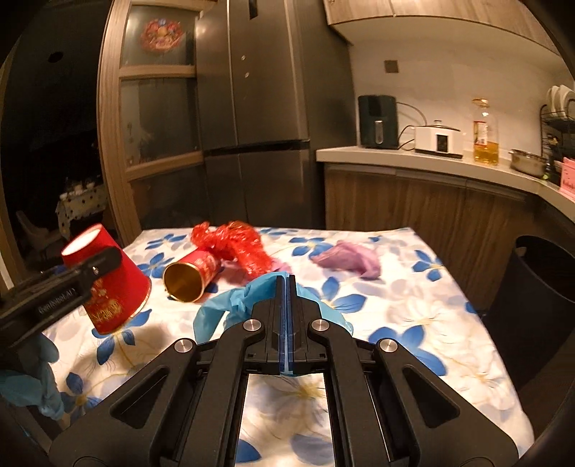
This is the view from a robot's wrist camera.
Any idea how far the spot at pixel [465, 252] is from the spot at pixel [393, 235]?
[a] 146.8 cm [b] 86.9 cm [c] 51.4 cm [d] 30.4 cm

[c]

Which has more distance from the camera: the spot at pixel [393, 235] or the spot at pixel [244, 126]?
[a] the spot at pixel [244, 126] [b] the spot at pixel [393, 235]

[a]

How much distance separates the camera from the spot at pixel [242, 328]?
[a] 7.8 cm [b] 16.1 cm

[a]

Distance, the spot at pixel [244, 126] to the spot at pixel [242, 328]?
[a] 443.0 cm [b] 212.5 cm [c] 101.9 cm

[c]

The spot at pixel [383, 110] vs the spot at pixel [172, 392]: is the first one nearer the camera?
[a] Yes [b] No

[b]

